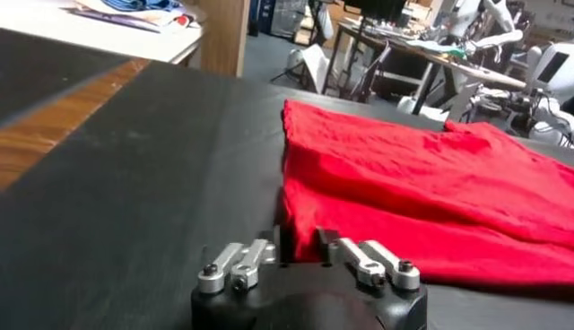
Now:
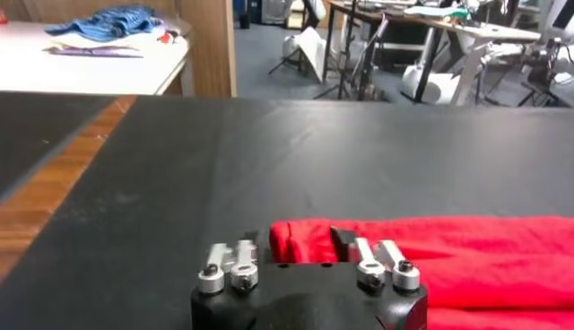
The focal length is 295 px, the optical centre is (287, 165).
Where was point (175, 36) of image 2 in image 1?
[191, 20]
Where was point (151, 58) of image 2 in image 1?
[166, 35]
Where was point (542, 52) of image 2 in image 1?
[525, 99]
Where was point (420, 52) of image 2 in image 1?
[416, 86]
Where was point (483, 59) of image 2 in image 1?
[473, 99]
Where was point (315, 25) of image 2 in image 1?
[321, 44]
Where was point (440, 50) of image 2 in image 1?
[435, 87]
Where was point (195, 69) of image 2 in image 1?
[203, 57]
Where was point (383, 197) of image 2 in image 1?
hidden
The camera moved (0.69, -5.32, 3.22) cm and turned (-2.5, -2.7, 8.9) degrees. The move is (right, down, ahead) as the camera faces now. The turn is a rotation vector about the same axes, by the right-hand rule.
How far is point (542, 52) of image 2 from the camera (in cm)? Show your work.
In image 1: (525, 99)
Lens distortion: small
With the camera's turn undone = (525, 99) rotated by (2.5, 2.7, -8.9) degrees = (537, 43)
Parallax in y = 43 - 52 = -9 px, too small to triangulate
Depth by eye ≈ 132.8 cm
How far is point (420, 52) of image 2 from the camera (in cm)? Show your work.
In image 1: (416, 86)
Lens distortion: small
With the camera's turn undone = (416, 86) rotated by (2.5, 2.7, -8.9) degrees = (419, 49)
Parallax in y = 49 - 52 = -3 px, too small to triangulate
Depth by eye ≈ 361.8 cm
